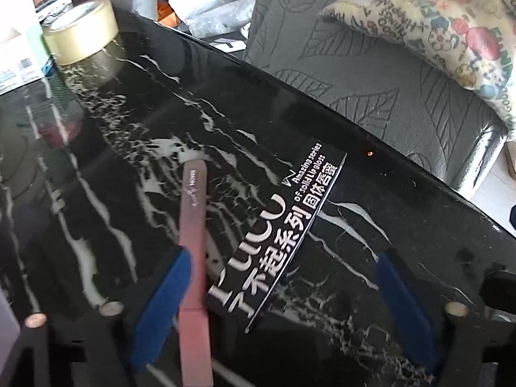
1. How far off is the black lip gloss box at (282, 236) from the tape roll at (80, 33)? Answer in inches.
13.2 inches
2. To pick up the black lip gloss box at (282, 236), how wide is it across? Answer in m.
0.026 metres
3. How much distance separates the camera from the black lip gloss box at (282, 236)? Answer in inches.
5.6 inches
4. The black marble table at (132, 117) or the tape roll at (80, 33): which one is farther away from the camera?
The tape roll
